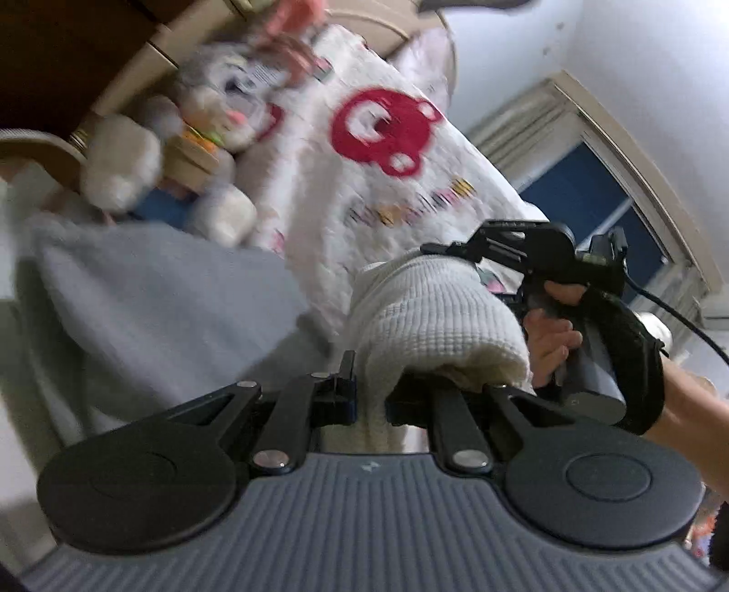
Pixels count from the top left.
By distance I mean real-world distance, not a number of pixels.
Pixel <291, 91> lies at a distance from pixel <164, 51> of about 26.8 centimetres.
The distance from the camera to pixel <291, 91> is 58.4 centimetres.
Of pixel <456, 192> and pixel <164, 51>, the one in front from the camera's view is pixel <164, 51>.
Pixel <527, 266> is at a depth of 24.2 centimetres.
